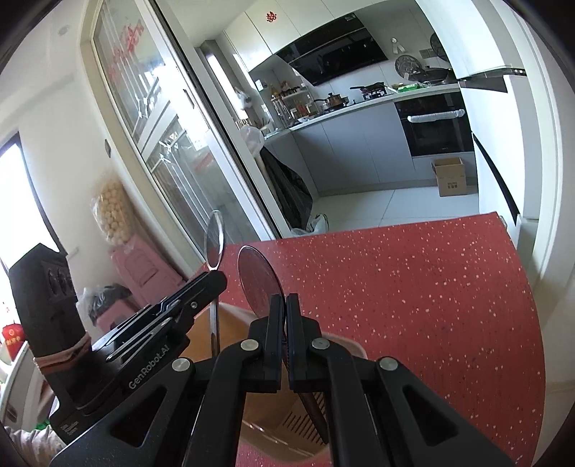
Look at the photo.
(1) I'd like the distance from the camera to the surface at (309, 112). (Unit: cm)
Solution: 205.4 cm
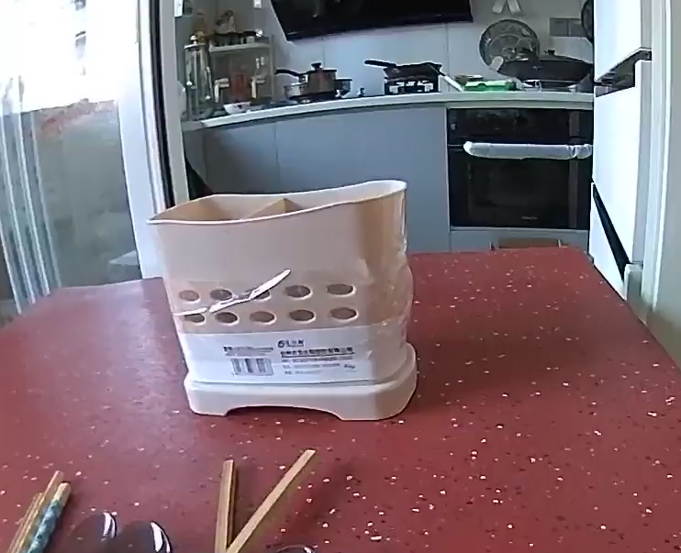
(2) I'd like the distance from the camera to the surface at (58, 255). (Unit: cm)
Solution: 94.6 cm
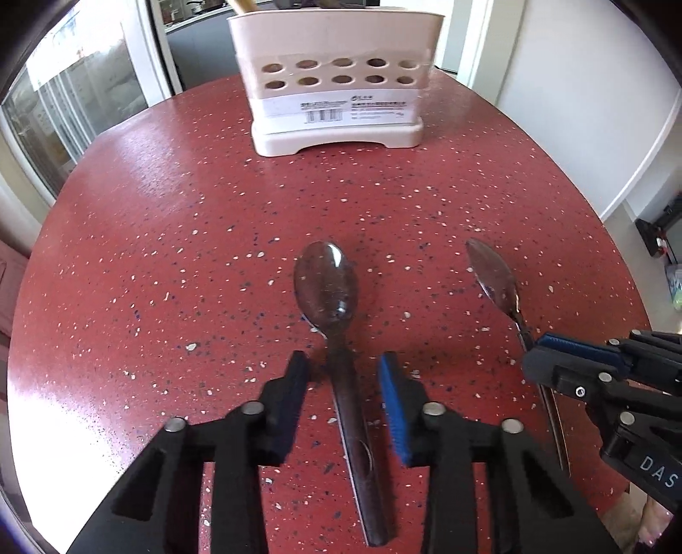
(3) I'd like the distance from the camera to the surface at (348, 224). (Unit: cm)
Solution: 16.8 cm
